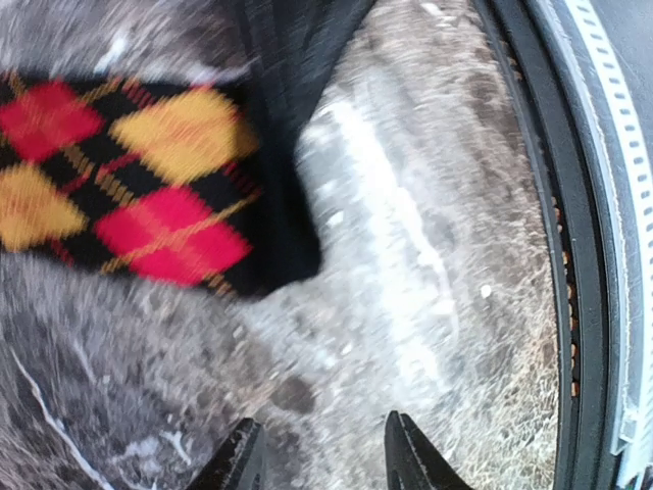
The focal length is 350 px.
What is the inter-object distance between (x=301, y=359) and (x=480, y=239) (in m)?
0.086

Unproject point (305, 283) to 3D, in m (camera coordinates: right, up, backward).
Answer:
(-0.004, -0.013, -0.123)

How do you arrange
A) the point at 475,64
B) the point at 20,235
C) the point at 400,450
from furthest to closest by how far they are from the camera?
the point at 475,64 → the point at 20,235 → the point at 400,450

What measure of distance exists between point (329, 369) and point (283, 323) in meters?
0.024

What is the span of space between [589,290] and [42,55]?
0.952 feet

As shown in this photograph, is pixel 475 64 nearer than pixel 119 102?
No

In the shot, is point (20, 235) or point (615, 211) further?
point (615, 211)

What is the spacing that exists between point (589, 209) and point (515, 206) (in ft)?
0.189

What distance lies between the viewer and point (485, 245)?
135 millimetres

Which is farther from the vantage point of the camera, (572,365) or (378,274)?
(572,365)

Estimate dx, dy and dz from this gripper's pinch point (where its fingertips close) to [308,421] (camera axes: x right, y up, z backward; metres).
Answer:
(-0.006, -0.012, -0.030)

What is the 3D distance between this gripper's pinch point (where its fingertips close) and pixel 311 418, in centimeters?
3.2

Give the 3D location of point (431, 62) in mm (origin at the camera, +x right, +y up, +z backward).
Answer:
(49, 80, -133)

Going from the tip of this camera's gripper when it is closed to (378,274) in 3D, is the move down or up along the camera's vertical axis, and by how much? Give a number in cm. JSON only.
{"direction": "up", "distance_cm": 4.4}

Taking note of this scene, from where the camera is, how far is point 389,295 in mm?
128

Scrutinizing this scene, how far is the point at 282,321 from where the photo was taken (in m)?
0.121

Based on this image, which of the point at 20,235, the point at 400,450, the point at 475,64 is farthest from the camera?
the point at 475,64

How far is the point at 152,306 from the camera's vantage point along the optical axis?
0.114 m

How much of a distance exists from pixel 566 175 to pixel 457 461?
0.492 feet

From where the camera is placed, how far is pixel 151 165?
0.363 ft

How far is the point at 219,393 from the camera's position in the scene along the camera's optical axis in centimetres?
11.7

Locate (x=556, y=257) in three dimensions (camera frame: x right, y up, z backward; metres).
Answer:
(0.115, -0.005, -0.143)

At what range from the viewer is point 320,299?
12.4 cm

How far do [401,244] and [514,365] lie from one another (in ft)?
0.269

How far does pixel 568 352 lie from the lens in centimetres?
14.4

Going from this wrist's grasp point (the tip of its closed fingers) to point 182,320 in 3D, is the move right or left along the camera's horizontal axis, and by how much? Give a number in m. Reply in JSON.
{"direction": "left", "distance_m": 0.050}

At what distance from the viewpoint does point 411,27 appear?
0.132 meters
